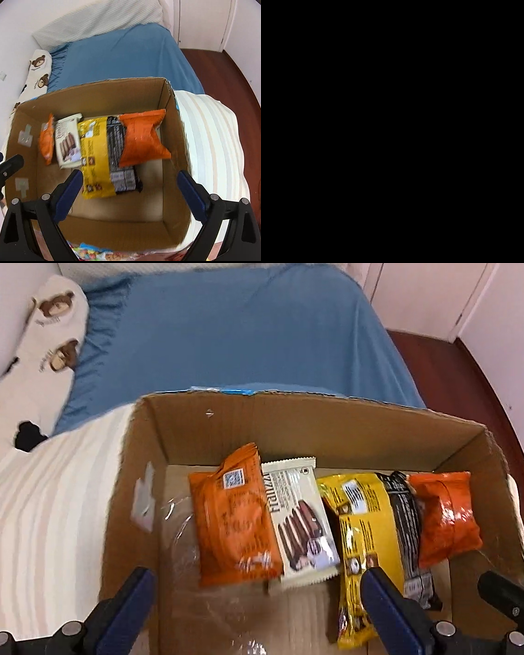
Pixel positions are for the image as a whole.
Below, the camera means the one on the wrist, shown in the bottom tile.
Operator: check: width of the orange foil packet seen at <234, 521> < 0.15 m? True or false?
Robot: true
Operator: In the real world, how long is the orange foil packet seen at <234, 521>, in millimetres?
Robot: 101 mm or so.
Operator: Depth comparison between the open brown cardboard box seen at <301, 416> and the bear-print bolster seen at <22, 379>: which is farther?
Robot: I think the bear-print bolster.
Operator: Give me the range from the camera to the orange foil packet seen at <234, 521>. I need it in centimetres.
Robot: That's 21 cm.
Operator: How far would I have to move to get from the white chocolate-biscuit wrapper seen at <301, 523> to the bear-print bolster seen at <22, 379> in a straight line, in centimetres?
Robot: My estimate is 100 cm.
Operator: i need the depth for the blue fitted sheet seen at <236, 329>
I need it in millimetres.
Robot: About 845 mm.
